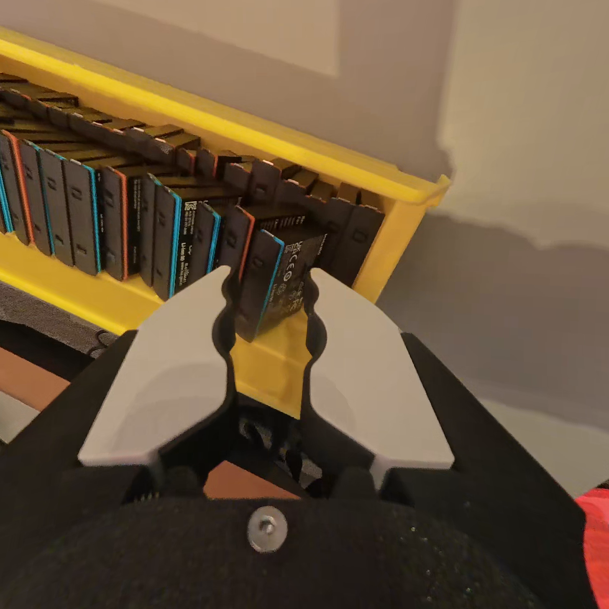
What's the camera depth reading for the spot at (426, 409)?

Around 7.6 centimetres.

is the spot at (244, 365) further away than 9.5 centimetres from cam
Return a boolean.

true

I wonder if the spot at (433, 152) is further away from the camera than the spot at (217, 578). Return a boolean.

true

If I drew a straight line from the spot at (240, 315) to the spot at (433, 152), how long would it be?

Roughly 12.7 centimetres in a straight line.

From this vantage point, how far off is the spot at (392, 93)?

Around 16.8 centimetres.

